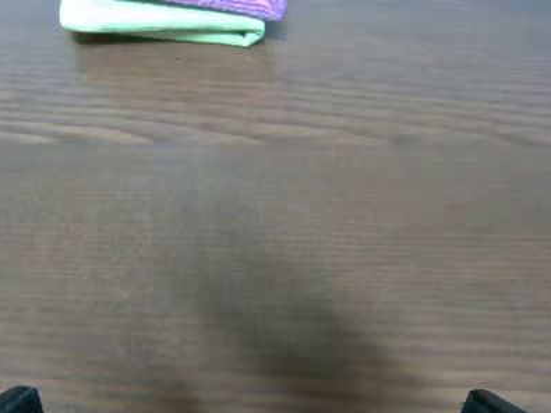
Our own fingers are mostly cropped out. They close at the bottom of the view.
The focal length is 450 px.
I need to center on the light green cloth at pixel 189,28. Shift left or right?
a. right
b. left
b
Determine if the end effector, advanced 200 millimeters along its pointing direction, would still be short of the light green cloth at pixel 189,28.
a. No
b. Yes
b
